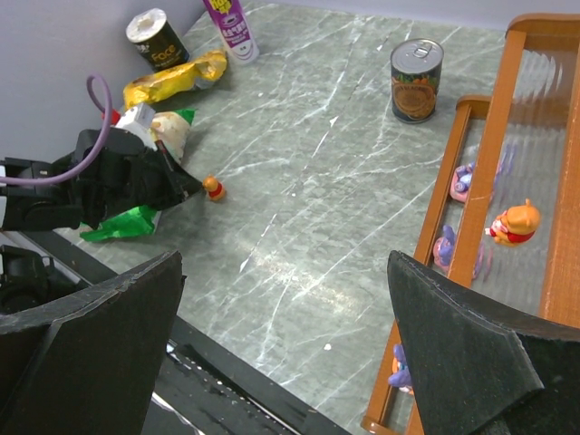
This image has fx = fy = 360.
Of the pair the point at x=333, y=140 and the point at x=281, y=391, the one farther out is the point at x=333, y=140.
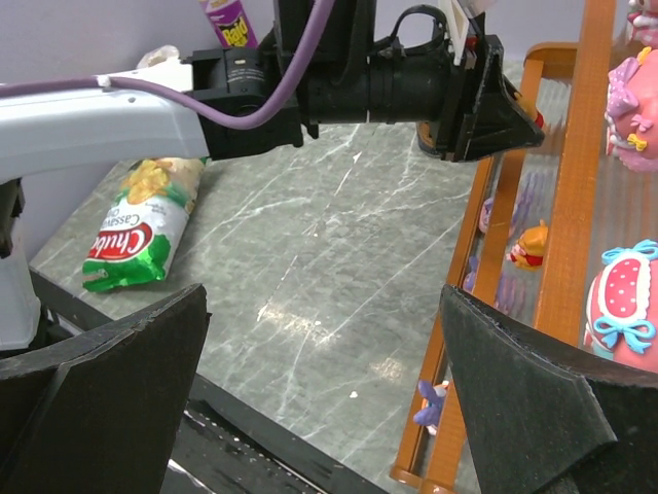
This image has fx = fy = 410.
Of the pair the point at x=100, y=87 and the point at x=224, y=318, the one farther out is the point at x=224, y=318.
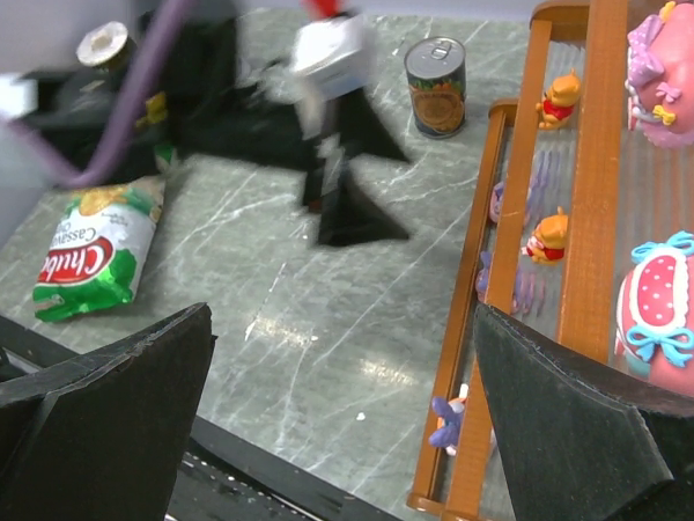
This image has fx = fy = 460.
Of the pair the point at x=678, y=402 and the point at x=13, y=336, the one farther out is the point at x=13, y=336.
